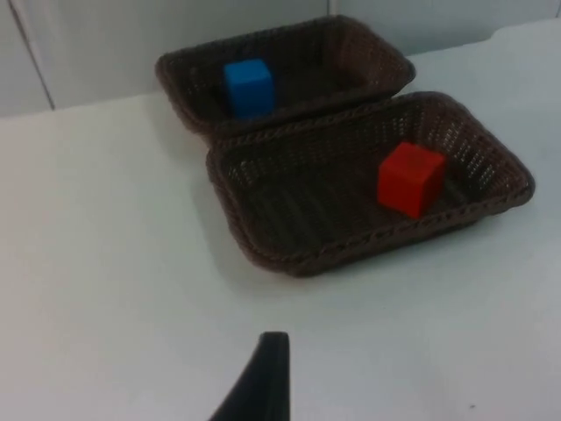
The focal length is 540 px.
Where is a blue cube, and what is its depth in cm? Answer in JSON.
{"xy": [248, 86], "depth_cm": 64.9}
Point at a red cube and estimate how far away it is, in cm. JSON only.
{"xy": [410, 179], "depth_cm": 52.3}
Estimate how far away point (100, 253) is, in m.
0.550
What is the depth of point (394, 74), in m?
0.679
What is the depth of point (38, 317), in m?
0.498
